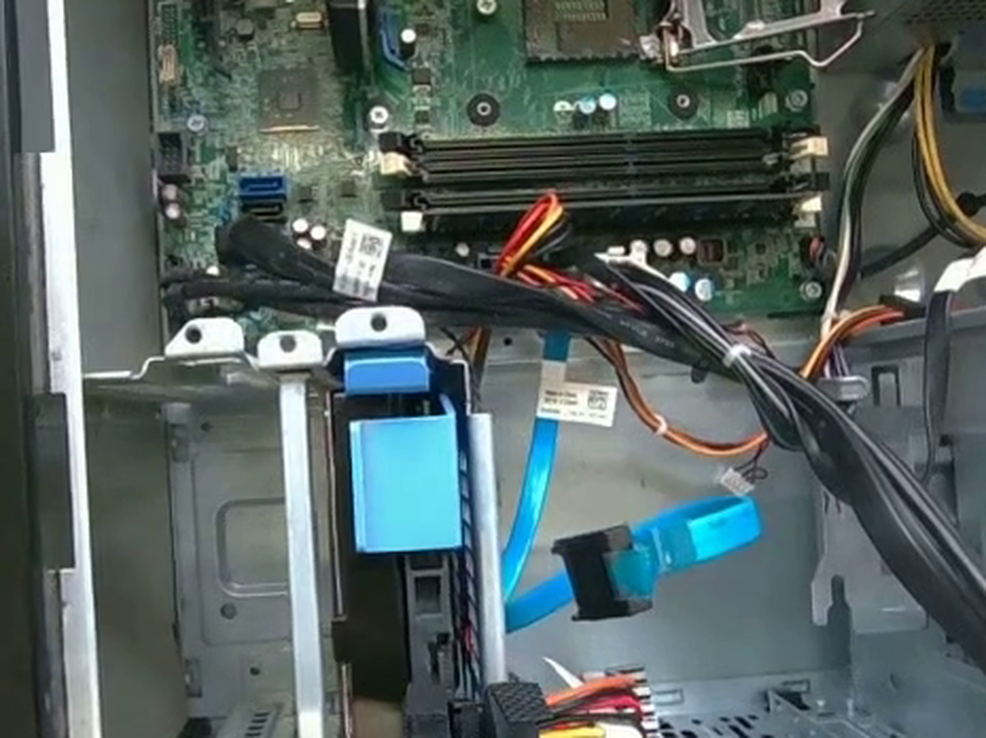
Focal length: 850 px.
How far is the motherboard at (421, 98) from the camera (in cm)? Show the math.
True span ≈ 24.4 cm
Edges: (153, 98), (811, 98)
Span in pixels = 811 - 153 = 658 px
Depth = focal length × true span / span in pixels = 850 × 24.4 / 658 = 31.5 cm
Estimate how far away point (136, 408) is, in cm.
27.2
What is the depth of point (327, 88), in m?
0.309
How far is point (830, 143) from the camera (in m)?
0.324
